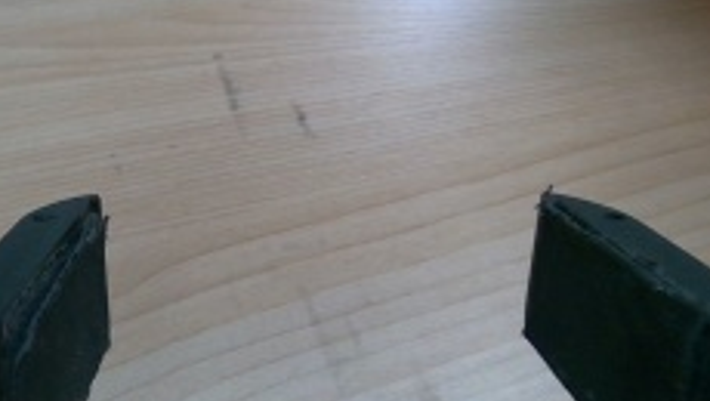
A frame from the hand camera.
Query: Check whether the distance from the camera to the spot at pixel <177, 282> is below 0.4 metres. Reply YES or NO.
Result: YES
Query: Check whether the distance from the camera to the spot at pixel <489, 131> is below 0.096 metres. Reply YES or NO.
Result: NO
Query: Check whether the distance from the camera to the spot at pixel <279, 242> is below 0.4 metres. Reply YES or NO.
Result: YES
Query: Check whether the distance from the camera to the spot at pixel <233, 387> is below 0.083 metres. Reply YES or NO.
Result: NO
